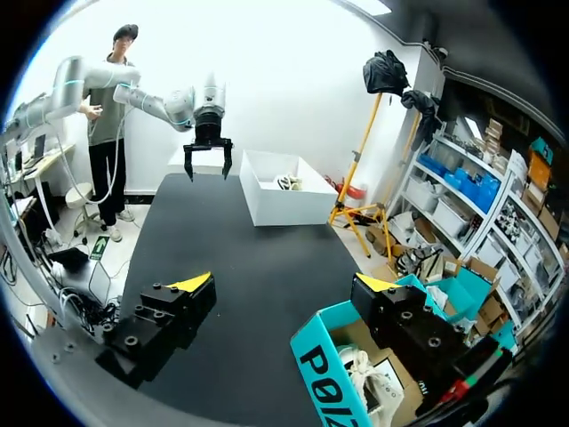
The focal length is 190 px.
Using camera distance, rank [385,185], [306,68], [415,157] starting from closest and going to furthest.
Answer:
[306,68]
[415,157]
[385,185]

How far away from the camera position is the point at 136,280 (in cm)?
32.4

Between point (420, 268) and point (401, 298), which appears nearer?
point (401, 298)

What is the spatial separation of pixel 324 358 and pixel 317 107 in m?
1.877

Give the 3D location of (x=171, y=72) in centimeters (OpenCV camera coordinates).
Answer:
(-96.0, -117.1, 101.6)

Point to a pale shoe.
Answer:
(363, 374)

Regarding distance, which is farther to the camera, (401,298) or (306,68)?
(306,68)

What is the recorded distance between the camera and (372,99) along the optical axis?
1.640 meters

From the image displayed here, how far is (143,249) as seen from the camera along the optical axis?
40.4cm

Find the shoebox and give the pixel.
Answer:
(322, 379)

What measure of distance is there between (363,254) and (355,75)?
1.906 metres

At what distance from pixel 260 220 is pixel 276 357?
0.423 metres

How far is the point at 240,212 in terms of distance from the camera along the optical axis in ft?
2.176

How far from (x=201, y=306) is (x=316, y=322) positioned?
0.700 ft

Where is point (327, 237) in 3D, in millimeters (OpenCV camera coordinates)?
(151, 93, 662)

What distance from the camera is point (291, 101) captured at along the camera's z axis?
151.6cm

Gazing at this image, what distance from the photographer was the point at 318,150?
1886 mm

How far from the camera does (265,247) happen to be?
55.0cm

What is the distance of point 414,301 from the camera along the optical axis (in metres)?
0.064

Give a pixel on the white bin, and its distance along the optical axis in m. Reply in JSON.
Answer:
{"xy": [284, 191], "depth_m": 0.576}
